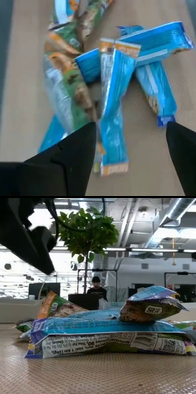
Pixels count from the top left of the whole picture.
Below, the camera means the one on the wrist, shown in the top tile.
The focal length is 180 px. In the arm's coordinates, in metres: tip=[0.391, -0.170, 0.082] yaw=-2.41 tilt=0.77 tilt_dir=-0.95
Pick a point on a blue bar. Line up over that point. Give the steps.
Blue bar: pixel (112, 109)
Spot straight below the gripper: (121, 146)
Error right in the picture ≈ -0.009 m
Error up in the picture ≈ 0.032 m
Picture right, in the arm's axes = (cos(yaw), sin(yaw)) = (cos(-2.41), sin(-2.41)) = (-0.744, -0.668)
Picture up, in the arm's axes = (-sin(yaw), cos(yaw)) = (0.668, -0.744)
Move = error right × picture right + error up × picture up = -0.009 × (-0.744, -0.668) + 0.032 × (0.668, -0.744) = (0.028, -0.018) m
Target = tip + move = (0.391, -0.170) + (0.028, -0.018) = (0.419, -0.188) m
Distance to move = √(0.028² + (-0.018)²) = 0.033 m
Lined up before the move (within 0.02 m)? 0.033 ≥ 0.02, so no
